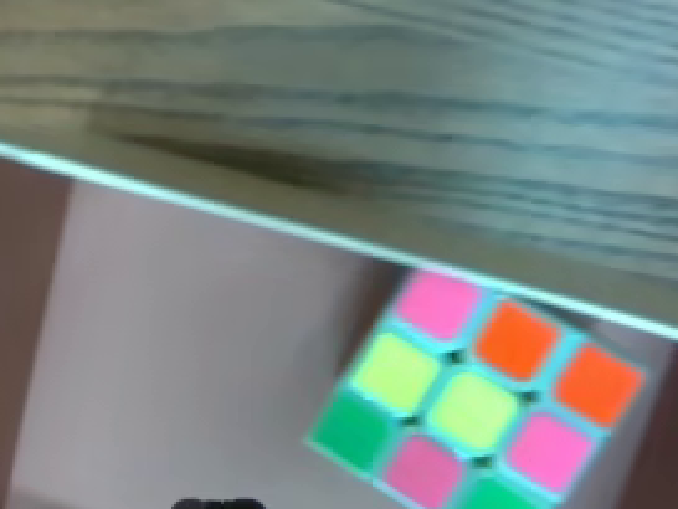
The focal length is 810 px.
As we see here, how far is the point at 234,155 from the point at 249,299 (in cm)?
4.5

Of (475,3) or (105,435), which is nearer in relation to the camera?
(475,3)

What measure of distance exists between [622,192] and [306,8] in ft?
0.342

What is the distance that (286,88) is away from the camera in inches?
9.65

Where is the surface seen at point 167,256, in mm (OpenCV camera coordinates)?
(-55, 1, 253)

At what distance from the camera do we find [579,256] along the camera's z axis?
0.243 metres

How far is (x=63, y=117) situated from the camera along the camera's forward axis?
0.253 metres

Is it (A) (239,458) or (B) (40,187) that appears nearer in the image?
(B) (40,187)

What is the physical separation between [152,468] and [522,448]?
12.7cm

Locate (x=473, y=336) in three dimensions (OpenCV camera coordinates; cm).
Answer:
(2.9, 1.8, 18.9)

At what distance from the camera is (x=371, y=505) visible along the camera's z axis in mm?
256

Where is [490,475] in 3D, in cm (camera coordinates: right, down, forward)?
(3.4, 5.1, 19.2)

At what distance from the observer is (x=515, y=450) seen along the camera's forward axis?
191 mm

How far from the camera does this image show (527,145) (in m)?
0.241

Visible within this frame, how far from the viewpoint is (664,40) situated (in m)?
0.235

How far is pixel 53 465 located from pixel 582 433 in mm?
172

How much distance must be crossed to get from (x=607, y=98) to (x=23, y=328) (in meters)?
0.186

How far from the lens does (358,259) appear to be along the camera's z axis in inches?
9.72

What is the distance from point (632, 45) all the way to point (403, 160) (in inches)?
2.68

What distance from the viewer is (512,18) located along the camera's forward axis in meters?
0.237
